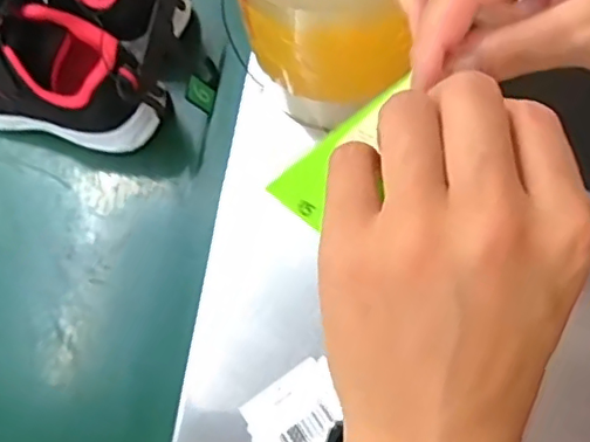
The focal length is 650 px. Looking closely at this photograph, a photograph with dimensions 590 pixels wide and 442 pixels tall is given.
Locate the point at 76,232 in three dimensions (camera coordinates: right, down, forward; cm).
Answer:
(-14.3, 0.8, 45.3)

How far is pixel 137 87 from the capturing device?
16.56 inches

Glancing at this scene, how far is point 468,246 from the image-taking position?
0.159 metres

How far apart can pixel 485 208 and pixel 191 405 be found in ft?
0.893

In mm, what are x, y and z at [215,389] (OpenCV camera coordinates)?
(-46, 100, 386)

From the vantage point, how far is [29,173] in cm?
47.2

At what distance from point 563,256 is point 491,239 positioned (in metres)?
0.020

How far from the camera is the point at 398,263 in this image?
0.166 metres

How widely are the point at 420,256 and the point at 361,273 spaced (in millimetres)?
18

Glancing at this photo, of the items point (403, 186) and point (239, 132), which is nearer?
point (403, 186)

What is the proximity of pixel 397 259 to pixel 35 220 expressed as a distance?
0.356m

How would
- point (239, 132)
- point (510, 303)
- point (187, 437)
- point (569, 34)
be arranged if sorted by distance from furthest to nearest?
1. point (239, 132)
2. point (187, 437)
3. point (569, 34)
4. point (510, 303)

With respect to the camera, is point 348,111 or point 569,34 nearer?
point 569,34

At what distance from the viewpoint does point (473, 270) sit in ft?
0.519

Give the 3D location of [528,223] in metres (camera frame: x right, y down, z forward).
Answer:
(0.059, 0.001, 0.160)

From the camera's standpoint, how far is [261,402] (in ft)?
1.159

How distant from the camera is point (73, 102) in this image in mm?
427

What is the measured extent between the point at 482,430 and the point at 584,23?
5.44 inches

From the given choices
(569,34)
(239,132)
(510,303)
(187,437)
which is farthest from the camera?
(239,132)

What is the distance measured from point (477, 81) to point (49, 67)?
342mm

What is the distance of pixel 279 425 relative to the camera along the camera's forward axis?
34.6cm

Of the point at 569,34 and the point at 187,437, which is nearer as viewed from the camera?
the point at 569,34

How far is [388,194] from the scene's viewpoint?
173 mm
